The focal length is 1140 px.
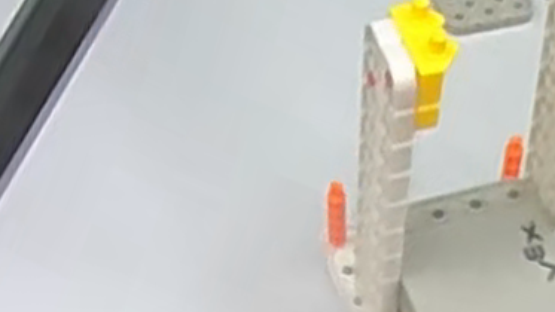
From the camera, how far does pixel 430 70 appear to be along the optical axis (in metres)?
0.28

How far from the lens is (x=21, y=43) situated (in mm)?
490

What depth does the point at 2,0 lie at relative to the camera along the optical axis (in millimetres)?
491

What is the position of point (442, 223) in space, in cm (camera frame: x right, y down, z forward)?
(5.1, 2.1, 35.6)

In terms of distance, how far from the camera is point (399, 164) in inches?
11.82

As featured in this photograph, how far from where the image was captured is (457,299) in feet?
1.11

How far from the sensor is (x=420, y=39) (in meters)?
0.28

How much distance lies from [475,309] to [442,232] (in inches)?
1.12

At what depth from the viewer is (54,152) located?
0.44m

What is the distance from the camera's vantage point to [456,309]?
0.34 metres

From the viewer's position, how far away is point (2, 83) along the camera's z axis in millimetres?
475

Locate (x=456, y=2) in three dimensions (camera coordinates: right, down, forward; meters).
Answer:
(0.074, -0.064, 0.471)

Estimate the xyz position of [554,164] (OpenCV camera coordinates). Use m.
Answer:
(0.081, 0.002, 0.336)
